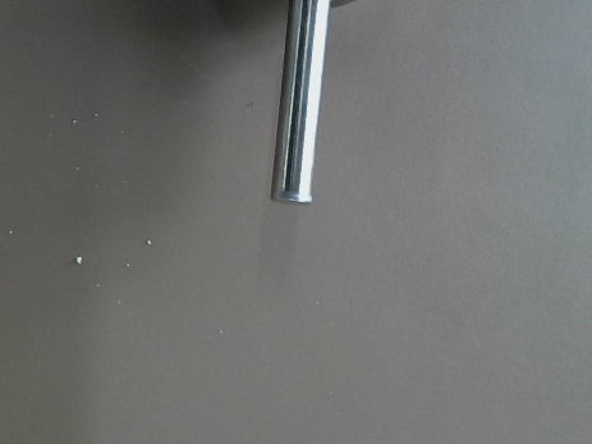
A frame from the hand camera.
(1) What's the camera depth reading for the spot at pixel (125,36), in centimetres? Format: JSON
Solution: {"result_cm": 29.7}
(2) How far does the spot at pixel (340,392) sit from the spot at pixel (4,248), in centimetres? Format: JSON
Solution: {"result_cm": 19.3}
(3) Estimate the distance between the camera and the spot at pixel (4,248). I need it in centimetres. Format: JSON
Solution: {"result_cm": 29.4}
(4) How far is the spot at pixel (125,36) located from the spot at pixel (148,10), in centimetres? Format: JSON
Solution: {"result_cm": 1.7}
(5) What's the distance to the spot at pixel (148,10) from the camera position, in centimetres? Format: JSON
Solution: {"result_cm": 29.8}
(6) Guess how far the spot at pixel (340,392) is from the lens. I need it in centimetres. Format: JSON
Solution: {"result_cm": 32.4}
